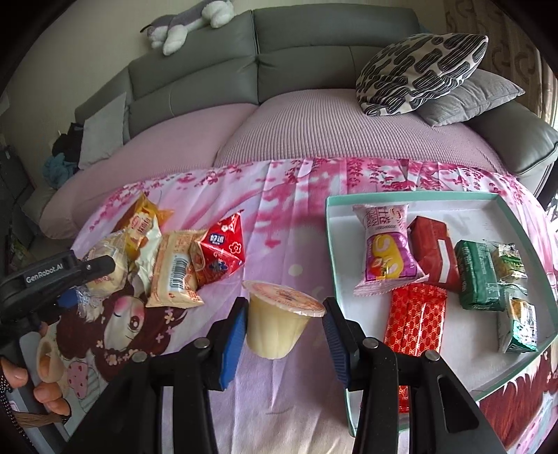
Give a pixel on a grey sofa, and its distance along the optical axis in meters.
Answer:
[314,63], 0.614 meters

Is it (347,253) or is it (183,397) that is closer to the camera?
(183,397)

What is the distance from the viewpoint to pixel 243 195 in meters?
0.30

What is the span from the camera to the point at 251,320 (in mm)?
107

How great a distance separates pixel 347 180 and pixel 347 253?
13.0 centimetres

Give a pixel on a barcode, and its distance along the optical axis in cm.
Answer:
(174, 269), 19.7 cm

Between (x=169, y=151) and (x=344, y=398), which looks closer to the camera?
(x=344, y=398)

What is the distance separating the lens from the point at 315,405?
5.36 inches

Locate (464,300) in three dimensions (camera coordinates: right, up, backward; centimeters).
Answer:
(17.2, -5.2, -14.5)

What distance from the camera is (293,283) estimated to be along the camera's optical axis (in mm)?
208

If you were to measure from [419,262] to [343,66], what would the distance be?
838 mm

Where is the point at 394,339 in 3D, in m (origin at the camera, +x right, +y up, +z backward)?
(0.091, -0.076, -0.146)

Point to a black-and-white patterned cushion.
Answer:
(418, 70)

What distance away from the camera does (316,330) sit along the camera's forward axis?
0.578ft

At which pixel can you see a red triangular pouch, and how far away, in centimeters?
[221,254], 19.5 centimeters

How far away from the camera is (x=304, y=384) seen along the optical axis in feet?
0.49

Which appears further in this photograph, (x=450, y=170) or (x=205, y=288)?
(x=450, y=170)

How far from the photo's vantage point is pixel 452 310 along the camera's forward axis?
15.4 cm

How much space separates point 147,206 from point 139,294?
4.98 inches

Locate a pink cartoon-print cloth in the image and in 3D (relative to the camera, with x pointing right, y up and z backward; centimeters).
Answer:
(286, 223), at (0.4, 2.7, -25.7)

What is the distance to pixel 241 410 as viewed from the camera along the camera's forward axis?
0.14 metres

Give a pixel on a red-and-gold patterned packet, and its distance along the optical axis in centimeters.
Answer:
(414,318), 15.1 centimeters

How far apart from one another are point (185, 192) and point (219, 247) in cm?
20.1
